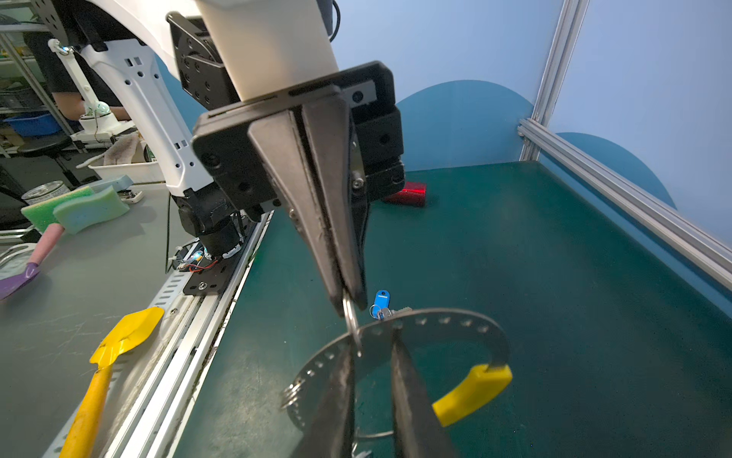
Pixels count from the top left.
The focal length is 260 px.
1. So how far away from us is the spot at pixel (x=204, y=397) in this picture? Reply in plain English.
323mm, roughly.
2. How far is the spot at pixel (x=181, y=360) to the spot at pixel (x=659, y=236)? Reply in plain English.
738mm or so.
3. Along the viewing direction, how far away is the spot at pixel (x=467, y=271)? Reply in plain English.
Looks like 448mm.
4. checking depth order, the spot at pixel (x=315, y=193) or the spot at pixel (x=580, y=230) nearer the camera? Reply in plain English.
The spot at pixel (x=315, y=193), by the look of it.
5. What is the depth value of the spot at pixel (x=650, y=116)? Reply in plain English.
Its depth is about 454mm.
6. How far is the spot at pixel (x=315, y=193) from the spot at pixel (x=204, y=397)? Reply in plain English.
approx 365mm
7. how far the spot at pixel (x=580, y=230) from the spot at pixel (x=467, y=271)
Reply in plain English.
Estimated: 260mm.
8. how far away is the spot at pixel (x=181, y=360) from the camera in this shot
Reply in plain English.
Roughly 362mm.
